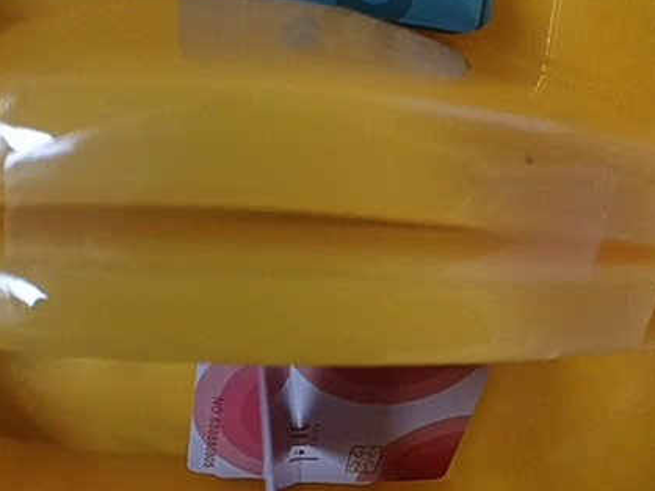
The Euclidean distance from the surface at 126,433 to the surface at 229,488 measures 33 mm.
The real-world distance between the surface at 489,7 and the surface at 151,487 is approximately 146 mm.
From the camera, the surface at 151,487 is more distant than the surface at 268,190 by 87 mm.
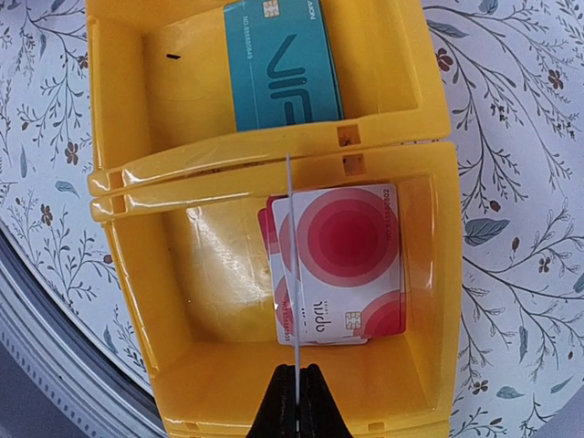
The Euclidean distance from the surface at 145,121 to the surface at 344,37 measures 131 mm.
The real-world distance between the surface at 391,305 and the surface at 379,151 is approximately 100 mm.
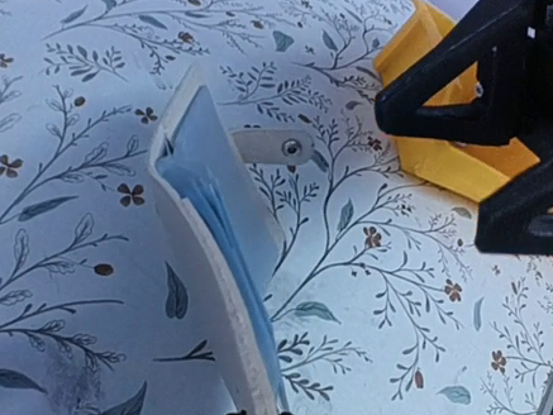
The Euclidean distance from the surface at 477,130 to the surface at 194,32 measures 213 mm.
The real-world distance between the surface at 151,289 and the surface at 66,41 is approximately 166 mm.
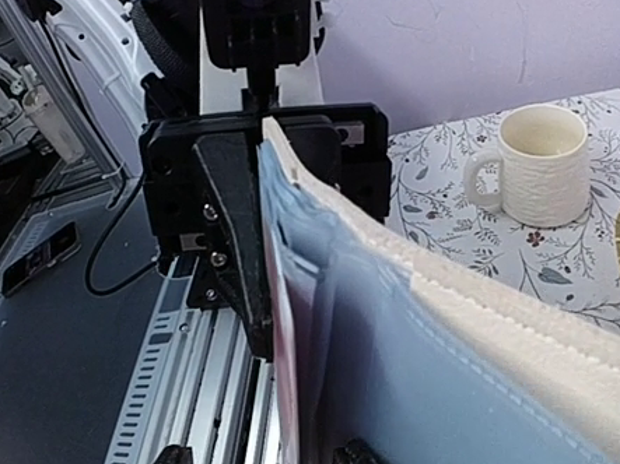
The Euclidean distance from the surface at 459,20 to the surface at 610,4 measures 233 mm.
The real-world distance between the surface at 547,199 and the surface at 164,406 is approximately 413 mm.
